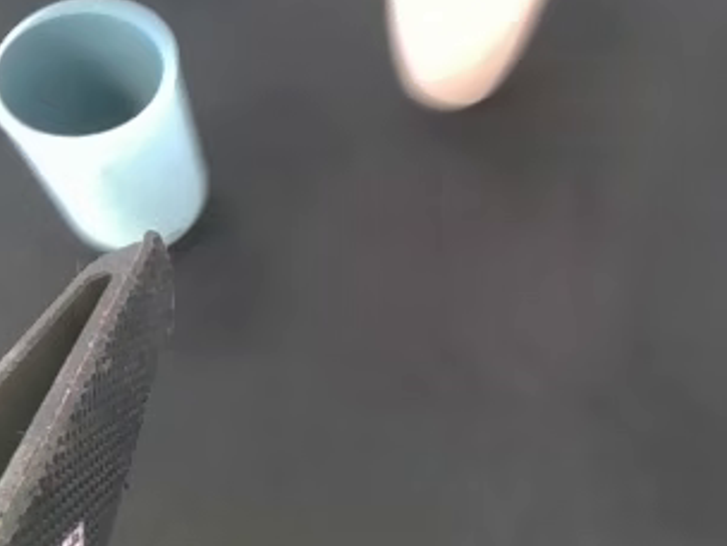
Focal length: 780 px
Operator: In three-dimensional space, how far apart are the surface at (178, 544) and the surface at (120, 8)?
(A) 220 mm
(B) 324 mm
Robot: (A) 220 mm
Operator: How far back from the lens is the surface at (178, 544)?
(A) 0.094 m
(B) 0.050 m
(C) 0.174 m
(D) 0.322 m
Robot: (D) 0.322 m
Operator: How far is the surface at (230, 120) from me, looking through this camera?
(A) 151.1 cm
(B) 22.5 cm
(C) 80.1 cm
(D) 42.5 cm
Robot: (D) 42.5 cm
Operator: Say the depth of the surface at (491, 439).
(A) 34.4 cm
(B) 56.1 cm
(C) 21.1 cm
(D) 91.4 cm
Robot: (A) 34.4 cm
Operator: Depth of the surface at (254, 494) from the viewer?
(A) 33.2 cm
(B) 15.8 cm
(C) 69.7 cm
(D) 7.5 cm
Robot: (A) 33.2 cm
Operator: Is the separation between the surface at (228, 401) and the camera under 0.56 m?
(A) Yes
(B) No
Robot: (A) Yes
